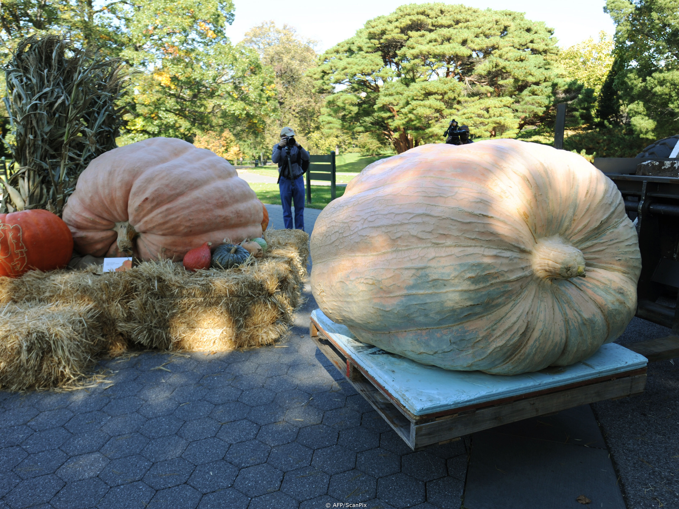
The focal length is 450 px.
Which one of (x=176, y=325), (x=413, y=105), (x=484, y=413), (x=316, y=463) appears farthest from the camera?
(x=413, y=105)

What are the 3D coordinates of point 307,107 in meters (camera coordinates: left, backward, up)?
(2.51, -35.25, 11.58)

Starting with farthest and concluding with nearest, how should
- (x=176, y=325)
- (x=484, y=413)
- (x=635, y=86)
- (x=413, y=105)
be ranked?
(x=413, y=105), (x=635, y=86), (x=176, y=325), (x=484, y=413)

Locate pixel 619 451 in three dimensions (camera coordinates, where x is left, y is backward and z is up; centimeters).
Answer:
(-142, -226, -100)

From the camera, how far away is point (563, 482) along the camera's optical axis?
2.04 metres

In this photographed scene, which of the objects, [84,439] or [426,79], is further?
[426,79]

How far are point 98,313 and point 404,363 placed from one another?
242 centimetres

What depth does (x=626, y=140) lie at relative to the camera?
16.7 m

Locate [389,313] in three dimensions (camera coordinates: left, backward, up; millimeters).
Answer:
(-211, -1892, -249)

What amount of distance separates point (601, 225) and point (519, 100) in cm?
2291

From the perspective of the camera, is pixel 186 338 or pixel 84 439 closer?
pixel 84 439

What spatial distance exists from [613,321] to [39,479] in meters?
2.72

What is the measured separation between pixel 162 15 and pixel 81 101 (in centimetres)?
898

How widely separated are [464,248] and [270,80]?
14.1 m

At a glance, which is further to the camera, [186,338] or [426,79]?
[426,79]

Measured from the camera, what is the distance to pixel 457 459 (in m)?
2.24

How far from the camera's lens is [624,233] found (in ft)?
6.76

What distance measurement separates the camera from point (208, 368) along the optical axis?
10.6 feet

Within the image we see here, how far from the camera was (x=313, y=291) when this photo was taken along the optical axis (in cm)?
247

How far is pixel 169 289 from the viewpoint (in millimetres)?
3488

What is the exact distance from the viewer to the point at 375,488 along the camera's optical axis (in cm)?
202

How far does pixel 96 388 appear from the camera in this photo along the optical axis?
2943 mm

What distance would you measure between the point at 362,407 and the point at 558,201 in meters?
1.60
